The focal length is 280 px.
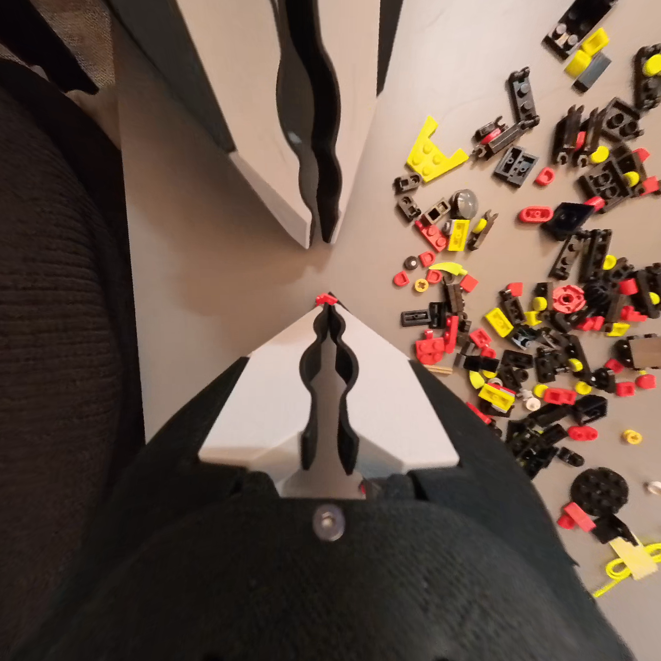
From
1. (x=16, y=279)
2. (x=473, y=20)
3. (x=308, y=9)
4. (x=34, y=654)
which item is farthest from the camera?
(x=473, y=20)

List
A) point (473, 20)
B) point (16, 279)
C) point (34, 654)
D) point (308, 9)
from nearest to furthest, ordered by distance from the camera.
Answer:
point (34, 654) → point (308, 9) → point (16, 279) → point (473, 20)

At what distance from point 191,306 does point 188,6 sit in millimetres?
134

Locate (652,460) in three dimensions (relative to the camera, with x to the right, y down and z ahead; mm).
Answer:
(199, 80, 172)

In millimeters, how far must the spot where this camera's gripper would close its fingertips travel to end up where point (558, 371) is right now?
140

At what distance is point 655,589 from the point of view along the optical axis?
183 millimetres

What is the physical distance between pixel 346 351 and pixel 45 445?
154 millimetres

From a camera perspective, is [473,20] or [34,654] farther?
[473,20]

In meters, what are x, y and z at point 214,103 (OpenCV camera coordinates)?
(-0.035, -0.068, 0.083)

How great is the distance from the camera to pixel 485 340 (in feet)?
0.532

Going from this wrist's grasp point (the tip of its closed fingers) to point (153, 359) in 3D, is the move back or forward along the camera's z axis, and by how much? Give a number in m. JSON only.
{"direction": "forward", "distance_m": 0.027}

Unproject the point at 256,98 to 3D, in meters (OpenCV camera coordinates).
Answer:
(-0.023, -0.073, 0.088)

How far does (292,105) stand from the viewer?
15.4 centimetres

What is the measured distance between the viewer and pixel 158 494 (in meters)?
0.057

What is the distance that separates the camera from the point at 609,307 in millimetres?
153

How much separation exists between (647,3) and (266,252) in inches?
9.13

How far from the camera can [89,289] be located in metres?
0.144

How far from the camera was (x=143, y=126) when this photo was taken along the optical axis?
0.160m

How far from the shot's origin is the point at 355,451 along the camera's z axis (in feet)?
0.237

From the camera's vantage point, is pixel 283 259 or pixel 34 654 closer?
pixel 34 654

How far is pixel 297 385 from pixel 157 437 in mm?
37

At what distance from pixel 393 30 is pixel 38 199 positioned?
17.3 centimetres

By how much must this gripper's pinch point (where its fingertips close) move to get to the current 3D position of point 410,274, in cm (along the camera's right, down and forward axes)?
(4.7, -1.9, 1.2)

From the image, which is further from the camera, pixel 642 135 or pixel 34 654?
pixel 642 135

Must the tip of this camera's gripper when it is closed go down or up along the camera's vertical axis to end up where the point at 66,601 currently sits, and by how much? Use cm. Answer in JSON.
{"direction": "down", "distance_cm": 5.7}

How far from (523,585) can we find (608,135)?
0.213m

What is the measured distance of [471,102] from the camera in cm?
15.0
